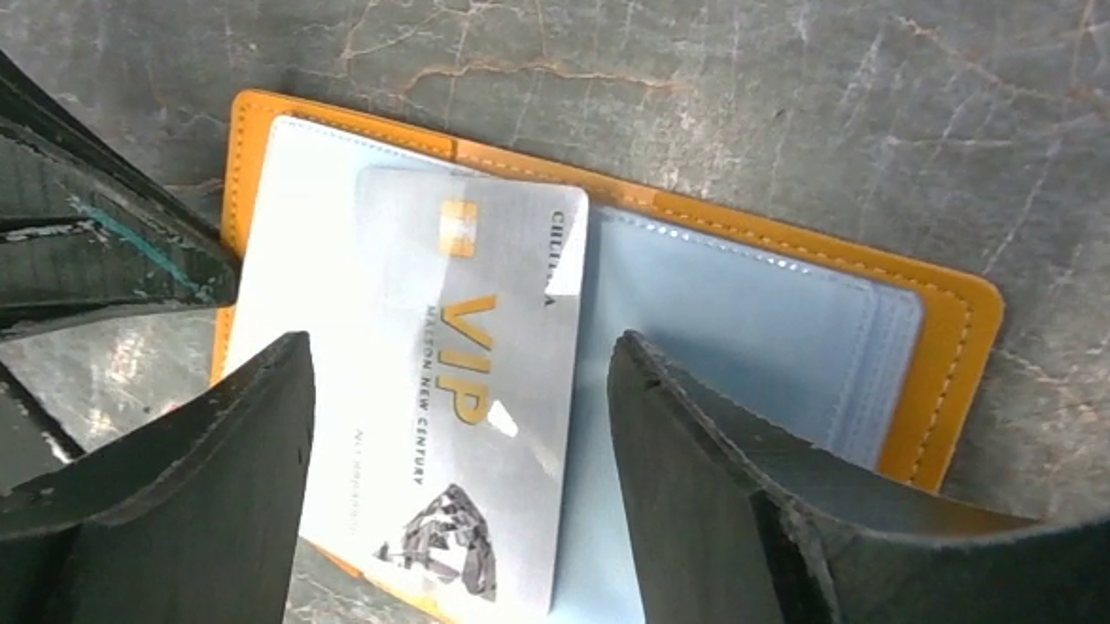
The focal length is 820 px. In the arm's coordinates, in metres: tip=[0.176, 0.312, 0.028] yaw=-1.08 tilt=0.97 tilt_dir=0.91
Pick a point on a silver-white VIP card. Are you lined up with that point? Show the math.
Silver-white VIP card: pixel (471, 242)
Going straight down, the gripper lands at: (503, 338)
Error right in the picture ≈ -0.006 m
Error up in the picture ≈ 0.018 m
Picture right, in the arm's axes = (cos(yaw), sin(yaw)) = (cos(-1.08), sin(-1.08)) = (0.471, -0.882)
Picture up, in the arm's axes = (-sin(yaw), cos(yaw)) = (0.882, 0.471)
Move = error right * picture right + error up * picture up = -0.006 * (0.471, -0.882) + 0.018 * (0.882, 0.471) = (0.013, 0.014) m
Target = tip + move = (0.176, 0.312) + (0.013, 0.014) = (0.189, 0.326) m
Length of the move = sqrt(0.013^2 + 0.014^2) = 0.019 m
Lined up (within 0.02 m)? 0.019 < 0.02, so yes
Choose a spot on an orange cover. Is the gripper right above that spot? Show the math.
Orange cover: pixel (961, 299)
Going straight down, the gripper lands at: (503, 338)
Error right in the picture ≈ 0.079 m
Error up in the picture ≈ 0.010 m
Picture right, in the arm's axes = (cos(yaw), sin(yaw)) = (cos(-1.08), sin(-1.08)) = (0.471, -0.882)
Picture up, in the arm's axes = (-sin(yaw), cos(yaw)) = (0.882, 0.471)
Move = error right * picture right + error up * picture up = 0.079 * (0.471, -0.882) + 0.010 * (0.882, 0.471) = (0.046, -0.065) m
Target = tip + move = (0.176, 0.312) + (0.046, -0.065) = (0.222, 0.247) m
Length of the move = sqrt(0.046^2 + (-0.065)^2) = 0.080 m
Lined up (within 0.02 m)? 0.080 >= 0.02, so no
